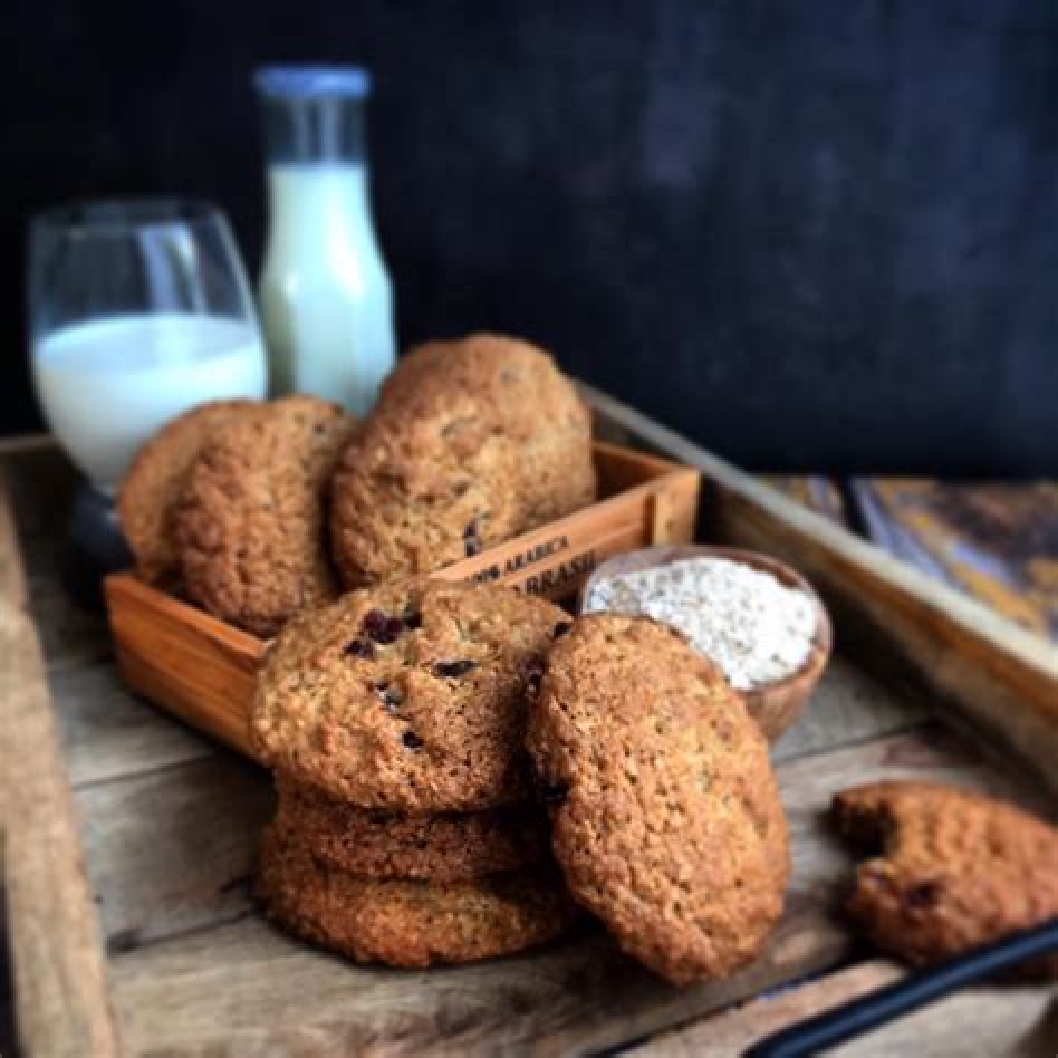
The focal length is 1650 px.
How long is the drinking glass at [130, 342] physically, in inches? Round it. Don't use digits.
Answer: six inches
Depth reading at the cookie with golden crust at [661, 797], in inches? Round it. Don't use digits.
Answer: fifteen inches
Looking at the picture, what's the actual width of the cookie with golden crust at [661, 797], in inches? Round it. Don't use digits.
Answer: two inches
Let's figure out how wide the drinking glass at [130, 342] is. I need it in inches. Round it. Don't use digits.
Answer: three inches
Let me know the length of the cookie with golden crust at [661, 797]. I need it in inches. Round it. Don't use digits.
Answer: four inches
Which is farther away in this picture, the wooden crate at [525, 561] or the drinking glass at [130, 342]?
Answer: the drinking glass
